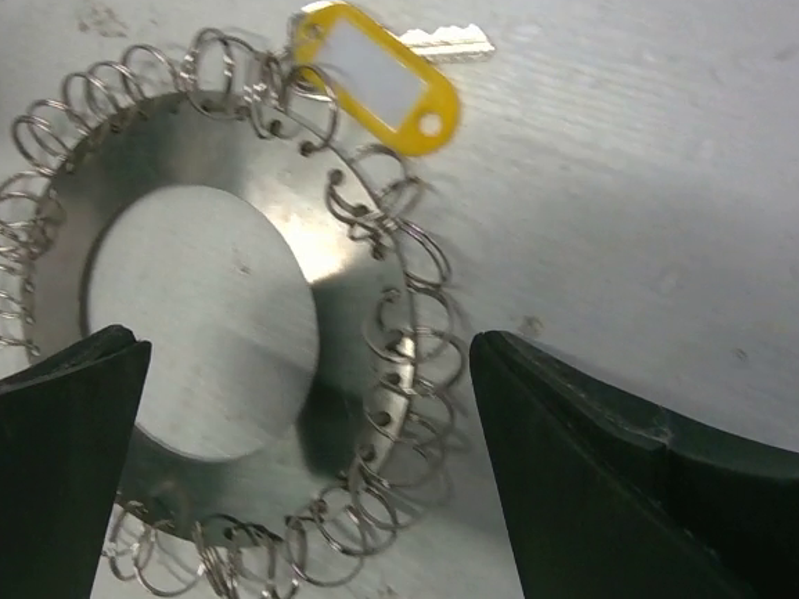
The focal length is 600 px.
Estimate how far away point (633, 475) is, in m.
0.07
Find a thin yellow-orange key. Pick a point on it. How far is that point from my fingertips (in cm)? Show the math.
Where the fingertips would meet: at (307, 340), depth ~ 14.9 cm
Thin yellow-orange key: at (395, 93), depth ~ 15.5 cm
Forward = object depth - fingertip depth = 15.5 - 14.9 = 0.6 cm
Right of the fingertips ~ 2.3 cm
Down from the fingertips ~ -6.3 cm
Straight-line distance = sqrt(forward**2 + right**2 + down**2) = sqrt(0.6**2 + 2.3**2 + (-6.3)**2) = 6.7 cm
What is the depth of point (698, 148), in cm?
13.0
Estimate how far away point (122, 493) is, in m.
0.20
